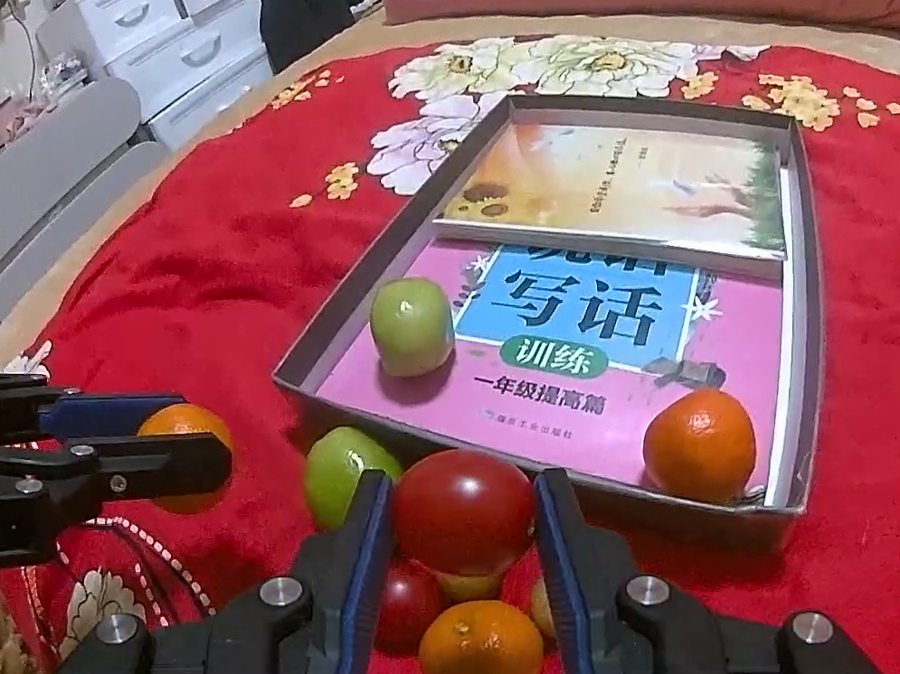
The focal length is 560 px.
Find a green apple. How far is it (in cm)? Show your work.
Location: (410, 319)
Edge pixels: (402, 278), (422, 374)
Apparent span = sqrt((422 - 402)**2 + (374 - 278)**2) = 98 px
Physical span ~ 4.6 cm
Distance from the camera = focal length * physical span / apparent span = 560 * 4.6 / 98 = 26.3 cm
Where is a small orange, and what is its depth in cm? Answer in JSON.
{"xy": [480, 653], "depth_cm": 15.7}
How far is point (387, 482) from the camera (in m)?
0.115
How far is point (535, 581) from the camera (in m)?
0.189
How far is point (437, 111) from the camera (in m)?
0.456
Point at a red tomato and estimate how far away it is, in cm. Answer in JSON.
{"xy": [460, 507], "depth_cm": 10.5}
